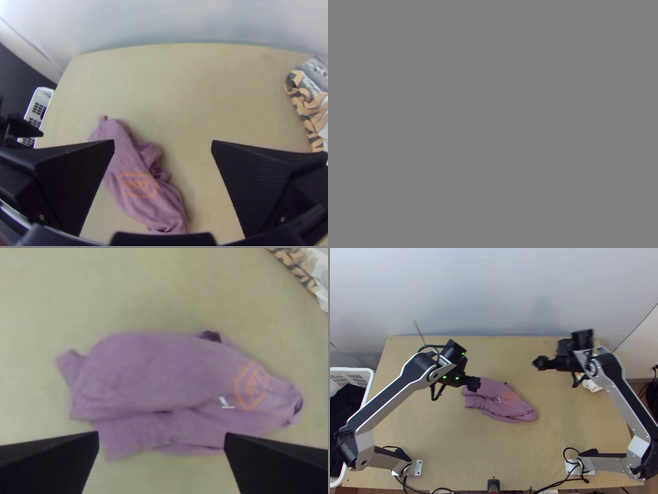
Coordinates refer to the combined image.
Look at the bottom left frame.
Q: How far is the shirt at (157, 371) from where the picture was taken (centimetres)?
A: That's 27.2 cm.
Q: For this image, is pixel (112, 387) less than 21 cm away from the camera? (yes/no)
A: no
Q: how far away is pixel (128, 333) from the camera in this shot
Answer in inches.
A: About 11.9 in from the camera.
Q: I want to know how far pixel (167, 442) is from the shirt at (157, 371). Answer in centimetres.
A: About 9.6 cm, straight-line.
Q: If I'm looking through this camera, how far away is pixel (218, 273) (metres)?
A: Close to 0.389 m.
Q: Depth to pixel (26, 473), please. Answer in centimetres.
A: 5.1 cm.
